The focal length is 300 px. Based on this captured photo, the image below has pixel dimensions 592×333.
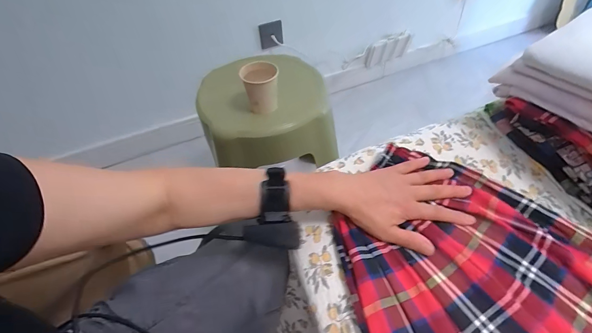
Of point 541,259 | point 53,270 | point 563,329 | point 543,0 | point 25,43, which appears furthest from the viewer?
point 543,0

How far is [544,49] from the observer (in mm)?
383

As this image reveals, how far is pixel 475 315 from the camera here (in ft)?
1.05

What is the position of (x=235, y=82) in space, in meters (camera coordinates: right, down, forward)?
(-0.127, -0.176, 0.619)

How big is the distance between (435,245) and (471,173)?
0.423 feet

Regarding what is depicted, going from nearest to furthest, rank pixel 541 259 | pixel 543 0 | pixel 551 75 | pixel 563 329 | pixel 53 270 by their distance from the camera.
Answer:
pixel 563 329
pixel 541 259
pixel 551 75
pixel 53 270
pixel 543 0

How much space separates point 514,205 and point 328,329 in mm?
291

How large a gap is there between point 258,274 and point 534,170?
43.9 cm

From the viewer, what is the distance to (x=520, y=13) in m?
1.52

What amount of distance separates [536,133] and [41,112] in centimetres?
101.7

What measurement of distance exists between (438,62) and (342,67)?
56.3cm

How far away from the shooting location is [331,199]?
36.2 centimetres

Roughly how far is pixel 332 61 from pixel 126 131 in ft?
2.75

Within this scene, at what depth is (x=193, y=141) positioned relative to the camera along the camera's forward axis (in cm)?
116.3

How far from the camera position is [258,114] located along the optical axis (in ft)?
1.95

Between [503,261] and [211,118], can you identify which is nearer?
[503,261]

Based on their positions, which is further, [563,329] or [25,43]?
[25,43]

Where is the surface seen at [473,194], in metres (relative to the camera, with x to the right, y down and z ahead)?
(0.245, 0.039, 0.408)

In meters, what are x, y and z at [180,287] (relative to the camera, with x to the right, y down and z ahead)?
(-0.163, 0.170, 0.417)

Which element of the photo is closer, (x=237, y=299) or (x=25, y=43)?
(x=237, y=299)

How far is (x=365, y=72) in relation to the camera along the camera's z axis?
4.527 ft

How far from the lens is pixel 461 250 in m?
0.35

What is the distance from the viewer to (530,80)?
1.349 feet
